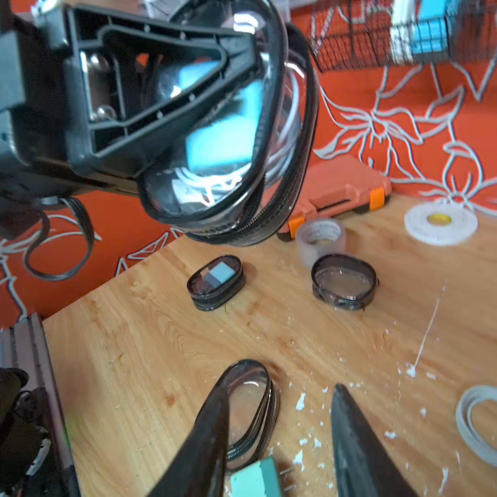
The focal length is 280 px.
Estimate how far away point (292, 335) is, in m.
0.412
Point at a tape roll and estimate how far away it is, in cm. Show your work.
Position in the image: (321, 233)
Endpoints: (298, 249), (344, 228)
Size in the image = √((344 − 298)² + (249 − 228)²) = 51 px
True size ≈ 9.5 cm
Depth = focal length × true size / size in the image = 280 × 9.5 / 51 = 52.2 cm
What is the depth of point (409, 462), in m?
0.275
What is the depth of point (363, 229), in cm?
58.2
